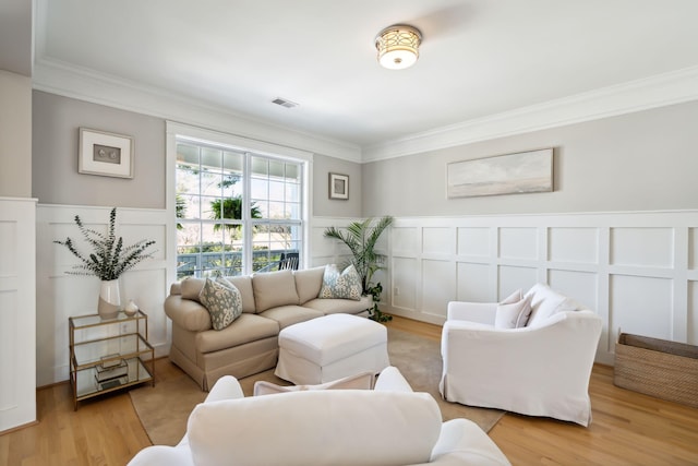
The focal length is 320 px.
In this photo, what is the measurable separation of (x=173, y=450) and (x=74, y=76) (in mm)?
3095

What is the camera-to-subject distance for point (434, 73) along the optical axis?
2701 mm

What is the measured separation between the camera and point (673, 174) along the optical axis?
2777 mm

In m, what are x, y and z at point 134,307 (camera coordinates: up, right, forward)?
(-0.61, -1.76, 2.65)

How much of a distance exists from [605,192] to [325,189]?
323 cm

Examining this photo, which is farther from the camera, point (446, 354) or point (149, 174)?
point (149, 174)

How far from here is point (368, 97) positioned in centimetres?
322

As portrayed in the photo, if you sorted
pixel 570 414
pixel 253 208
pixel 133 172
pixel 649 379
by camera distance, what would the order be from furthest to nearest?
1. pixel 253 208
2. pixel 133 172
3. pixel 649 379
4. pixel 570 414

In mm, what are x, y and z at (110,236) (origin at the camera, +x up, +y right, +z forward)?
(-28, -2070, 2807)

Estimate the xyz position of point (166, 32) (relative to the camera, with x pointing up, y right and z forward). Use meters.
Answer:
(1.34, -1.22, 2.16)

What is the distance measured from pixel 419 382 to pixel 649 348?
6.44 feet

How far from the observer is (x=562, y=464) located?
5.78 feet

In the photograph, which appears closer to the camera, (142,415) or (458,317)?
(142,415)

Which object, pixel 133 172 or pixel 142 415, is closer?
pixel 142 415

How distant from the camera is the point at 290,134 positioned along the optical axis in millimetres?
4211

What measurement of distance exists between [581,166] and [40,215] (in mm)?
4822

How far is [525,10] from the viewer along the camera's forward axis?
193 centimetres

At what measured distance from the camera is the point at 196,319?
2.60 metres

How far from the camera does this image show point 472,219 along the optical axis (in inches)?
155

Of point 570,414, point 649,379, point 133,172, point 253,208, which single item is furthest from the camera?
point 253,208

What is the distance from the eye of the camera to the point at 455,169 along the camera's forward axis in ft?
13.4

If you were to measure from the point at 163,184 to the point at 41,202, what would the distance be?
893 mm

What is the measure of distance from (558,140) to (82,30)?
4140 mm
